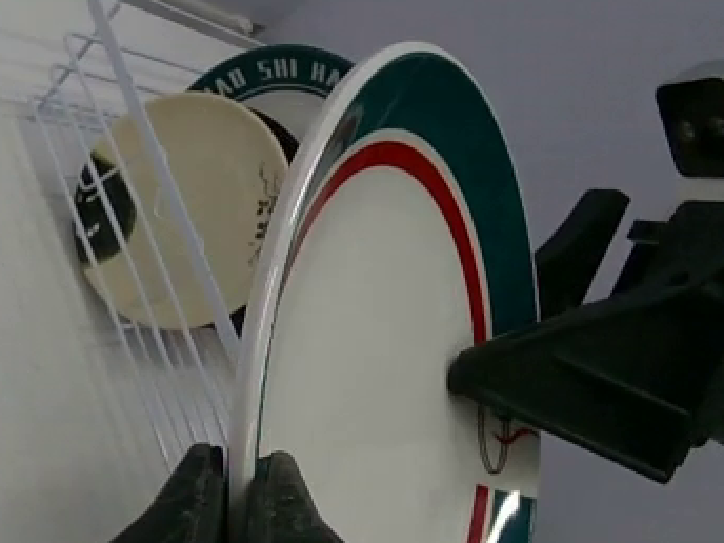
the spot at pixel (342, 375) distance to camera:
20 centimeters.
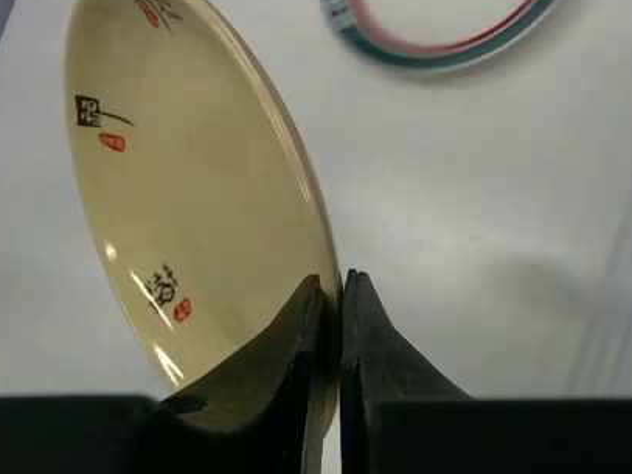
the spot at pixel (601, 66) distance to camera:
36 centimeters.
